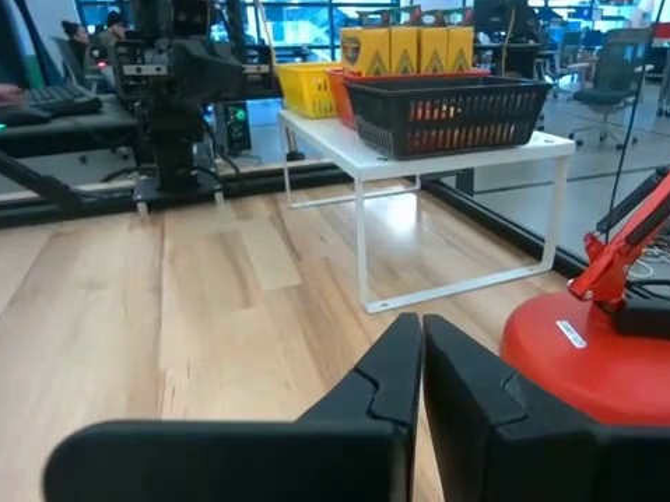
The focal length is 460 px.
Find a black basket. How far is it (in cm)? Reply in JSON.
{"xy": [425, 116], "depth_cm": 34.1}
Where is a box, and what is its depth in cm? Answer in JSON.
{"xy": [364, 41], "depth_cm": 42.7}
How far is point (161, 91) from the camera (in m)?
0.495
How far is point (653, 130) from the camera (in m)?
4.304
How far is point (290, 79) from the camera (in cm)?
55.5
